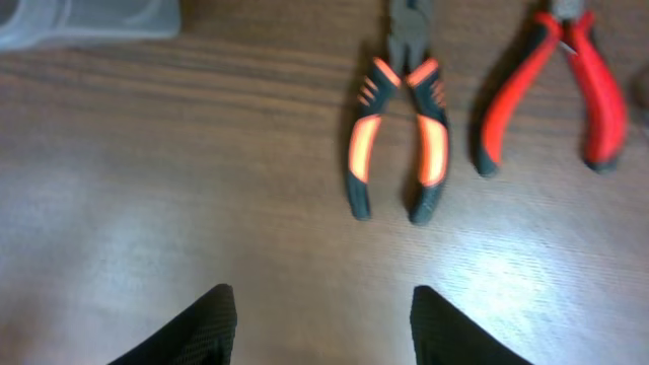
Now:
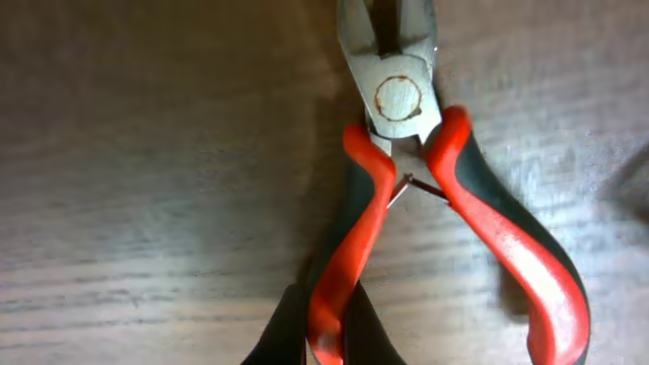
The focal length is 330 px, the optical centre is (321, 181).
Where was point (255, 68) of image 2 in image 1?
out of view
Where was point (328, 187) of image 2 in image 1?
[506, 46]
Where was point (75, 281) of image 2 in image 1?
[339, 68]
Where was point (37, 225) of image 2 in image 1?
[346, 27]
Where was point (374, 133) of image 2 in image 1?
[551, 13]
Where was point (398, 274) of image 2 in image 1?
[517, 109]
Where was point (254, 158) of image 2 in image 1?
[480, 21]
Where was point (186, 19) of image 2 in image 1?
out of view
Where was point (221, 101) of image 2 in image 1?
out of view
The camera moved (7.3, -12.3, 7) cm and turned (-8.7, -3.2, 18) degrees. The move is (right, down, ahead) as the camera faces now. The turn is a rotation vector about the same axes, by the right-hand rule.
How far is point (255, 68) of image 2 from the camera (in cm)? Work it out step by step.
In image 1: out of view, so can't triangulate
Estimated depth: about 6.8 cm
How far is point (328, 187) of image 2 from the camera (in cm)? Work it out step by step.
In image 1: (506, 46)
Lens distortion: small
Corrected for the turn = (506, 46) rotated by (8.7, 3.2, -18) degrees = (483, -84)
Parallax in y = -84 - 187 = -271 px
Pixels from centre = -84 - 181 = -265 px
Depth = (focal length * move down - pixels from centre * move ahead) / parallax = (330 * (-12.3) - (-265) * 7) / (-271) = (-4059 - (-1855)) / (-271) = -2204 / (-271) = 8.1 cm
